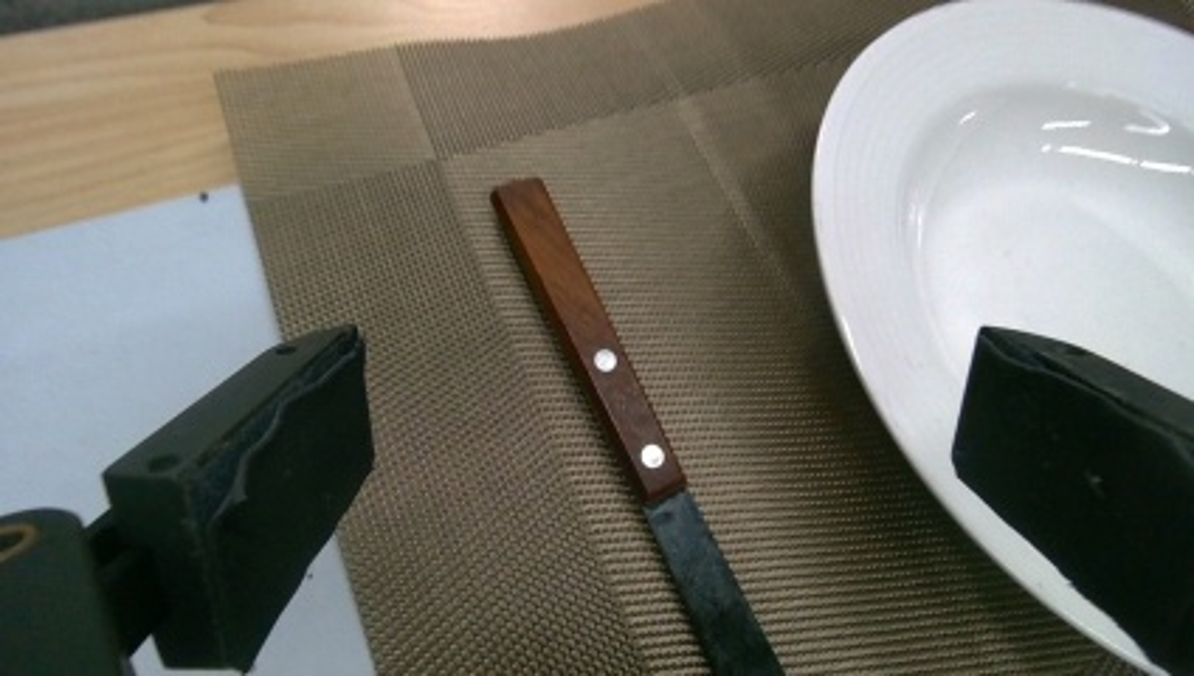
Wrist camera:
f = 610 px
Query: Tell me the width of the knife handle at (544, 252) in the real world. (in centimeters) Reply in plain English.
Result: For the knife handle at (544, 252), the width is 1.4cm.
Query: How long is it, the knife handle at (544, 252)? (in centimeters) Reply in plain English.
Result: Measured along its longest side, the knife handle at (544, 252) is about 9.9cm.
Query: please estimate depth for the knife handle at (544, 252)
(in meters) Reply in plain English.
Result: The knife handle at (544, 252) is at a depth of 0.173m.
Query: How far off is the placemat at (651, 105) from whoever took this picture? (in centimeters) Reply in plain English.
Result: The range from the camera to the placemat at (651, 105) is 21.3cm.
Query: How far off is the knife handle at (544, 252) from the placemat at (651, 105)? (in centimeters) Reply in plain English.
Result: Between the placemat at (651, 105) and the knife handle at (544, 252), the distance is 7.8cm.
